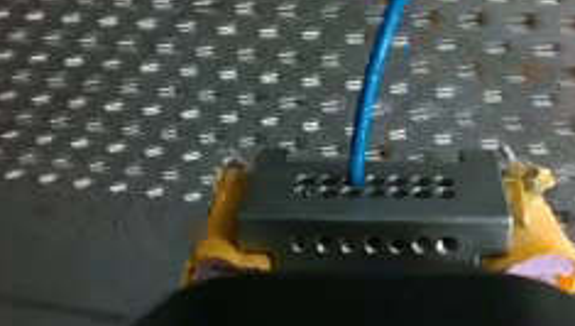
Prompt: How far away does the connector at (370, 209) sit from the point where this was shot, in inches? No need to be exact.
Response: 4 inches.

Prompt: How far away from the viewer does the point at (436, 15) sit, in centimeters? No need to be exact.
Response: 32 centimeters.

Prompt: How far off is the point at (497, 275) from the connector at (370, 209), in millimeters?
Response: 31 millimeters.

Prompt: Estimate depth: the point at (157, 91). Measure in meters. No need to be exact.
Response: 0.38 meters.

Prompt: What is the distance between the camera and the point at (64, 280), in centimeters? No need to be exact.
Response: 43 centimeters.

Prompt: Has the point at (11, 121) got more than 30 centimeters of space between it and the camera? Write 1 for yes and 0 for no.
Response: 1

